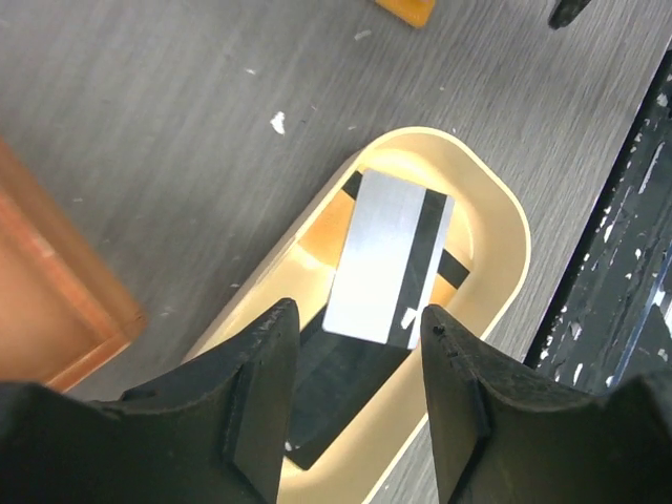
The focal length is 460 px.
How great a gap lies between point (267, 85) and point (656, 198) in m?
0.257

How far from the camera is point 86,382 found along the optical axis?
0.213 metres

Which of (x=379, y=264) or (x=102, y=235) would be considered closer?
(x=102, y=235)

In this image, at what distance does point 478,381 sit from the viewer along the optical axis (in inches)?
3.08

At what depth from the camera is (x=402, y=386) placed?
23.7 centimetres

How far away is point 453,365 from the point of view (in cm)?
9.0

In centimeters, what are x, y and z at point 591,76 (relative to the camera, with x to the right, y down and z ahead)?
(15.9, -10.9, 27.0)

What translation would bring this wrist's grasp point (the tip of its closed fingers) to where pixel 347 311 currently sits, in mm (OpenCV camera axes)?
(-1, 12, 84)

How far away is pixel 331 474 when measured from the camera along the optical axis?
0.755 feet

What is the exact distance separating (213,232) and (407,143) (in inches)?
4.04

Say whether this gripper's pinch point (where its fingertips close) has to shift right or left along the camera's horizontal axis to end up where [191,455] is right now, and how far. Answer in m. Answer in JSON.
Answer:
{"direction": "left", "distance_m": 0.026}

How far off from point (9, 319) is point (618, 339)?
13.18 inches

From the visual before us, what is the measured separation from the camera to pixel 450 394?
3.60 inches

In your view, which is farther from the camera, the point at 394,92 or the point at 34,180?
the point at 394,92

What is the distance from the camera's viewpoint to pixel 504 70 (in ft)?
0.839

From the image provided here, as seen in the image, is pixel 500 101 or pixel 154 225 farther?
pixel 500 101

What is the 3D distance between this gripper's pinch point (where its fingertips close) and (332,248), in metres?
0.085

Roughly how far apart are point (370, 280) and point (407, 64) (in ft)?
0.386

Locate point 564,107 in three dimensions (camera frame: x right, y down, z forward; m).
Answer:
(0.139, -0.088, 0.266)

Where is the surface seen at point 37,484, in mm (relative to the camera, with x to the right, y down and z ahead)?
(-24, 19, 37)

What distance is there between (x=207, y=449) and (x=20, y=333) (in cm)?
18.2

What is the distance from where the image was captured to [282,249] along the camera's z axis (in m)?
0.197

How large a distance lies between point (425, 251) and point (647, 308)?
0.168 metres

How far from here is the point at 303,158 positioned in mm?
231

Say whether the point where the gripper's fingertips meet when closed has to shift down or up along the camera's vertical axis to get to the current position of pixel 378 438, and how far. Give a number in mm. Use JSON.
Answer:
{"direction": "down", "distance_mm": 75}
